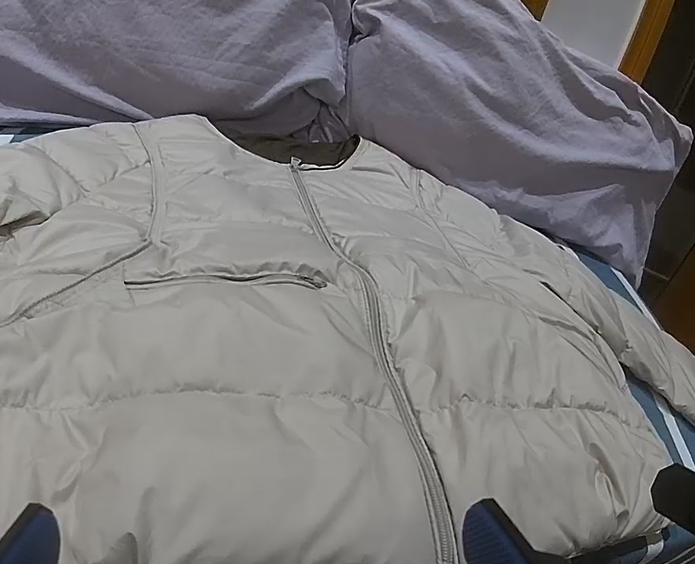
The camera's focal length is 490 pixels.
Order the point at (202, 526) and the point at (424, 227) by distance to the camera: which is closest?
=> point at (202, 526)
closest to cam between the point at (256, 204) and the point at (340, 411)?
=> point at (340, 411)
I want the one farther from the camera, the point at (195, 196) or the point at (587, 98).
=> point at (587, 98)
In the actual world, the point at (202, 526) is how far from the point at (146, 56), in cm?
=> 52.2
